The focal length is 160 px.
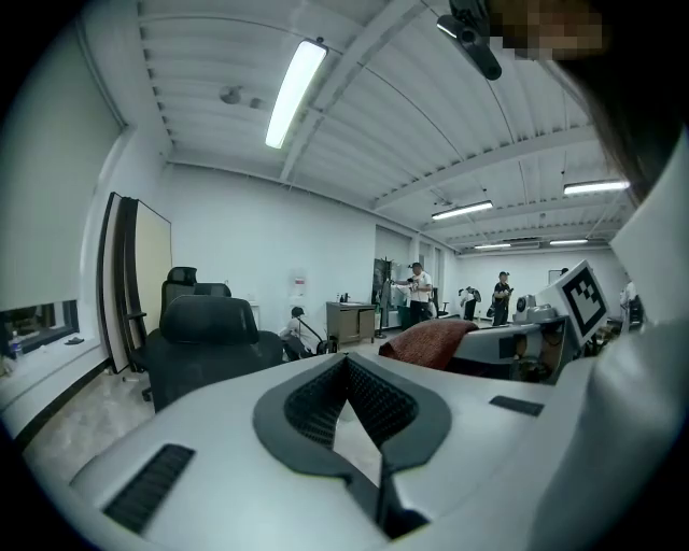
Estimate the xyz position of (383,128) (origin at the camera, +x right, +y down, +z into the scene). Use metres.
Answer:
(0.450, -1.729, 1.507)

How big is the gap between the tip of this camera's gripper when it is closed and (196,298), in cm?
68.5

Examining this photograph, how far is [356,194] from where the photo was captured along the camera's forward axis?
3142 millimetres

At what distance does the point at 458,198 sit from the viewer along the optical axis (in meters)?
2.690

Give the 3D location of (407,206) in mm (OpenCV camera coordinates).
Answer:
(1391, -1555, 3372)

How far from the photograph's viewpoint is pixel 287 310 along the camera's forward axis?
2.613 meters

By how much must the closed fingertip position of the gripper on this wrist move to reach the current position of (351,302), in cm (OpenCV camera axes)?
(10.8, 49.5, 304.4)

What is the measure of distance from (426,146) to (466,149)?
542mm

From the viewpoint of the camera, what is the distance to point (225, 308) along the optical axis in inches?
20.54

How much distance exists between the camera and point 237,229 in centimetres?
221.0

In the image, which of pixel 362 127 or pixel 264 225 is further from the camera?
pixel 264 225

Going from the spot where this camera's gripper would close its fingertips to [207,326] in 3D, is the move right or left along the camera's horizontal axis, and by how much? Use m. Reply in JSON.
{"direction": "left", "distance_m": 0.499}

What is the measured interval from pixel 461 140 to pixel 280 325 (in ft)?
12.203

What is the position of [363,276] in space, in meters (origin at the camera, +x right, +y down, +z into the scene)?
(0.378, 0.021, 3.446)

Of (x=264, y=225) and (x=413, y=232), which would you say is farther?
(x=413, y=232)

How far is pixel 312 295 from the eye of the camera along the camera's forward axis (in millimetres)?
2843

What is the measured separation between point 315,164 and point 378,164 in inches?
38.23

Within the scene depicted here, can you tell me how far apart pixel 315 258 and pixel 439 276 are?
427.0 cm

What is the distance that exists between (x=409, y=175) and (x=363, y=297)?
97.79 inches

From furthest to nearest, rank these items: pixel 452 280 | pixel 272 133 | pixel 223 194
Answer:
pixel 452 280, pixel 223 194, pixel 272 133

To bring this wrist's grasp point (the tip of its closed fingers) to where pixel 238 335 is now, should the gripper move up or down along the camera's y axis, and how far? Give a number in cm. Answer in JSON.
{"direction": "down", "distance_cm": 17.3}

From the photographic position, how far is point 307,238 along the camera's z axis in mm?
2808

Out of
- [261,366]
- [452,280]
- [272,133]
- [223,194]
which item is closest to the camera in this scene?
[261,366]

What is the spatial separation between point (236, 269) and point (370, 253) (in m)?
2.636

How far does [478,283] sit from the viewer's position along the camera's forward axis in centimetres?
486.7

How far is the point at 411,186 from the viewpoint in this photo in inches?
99.73
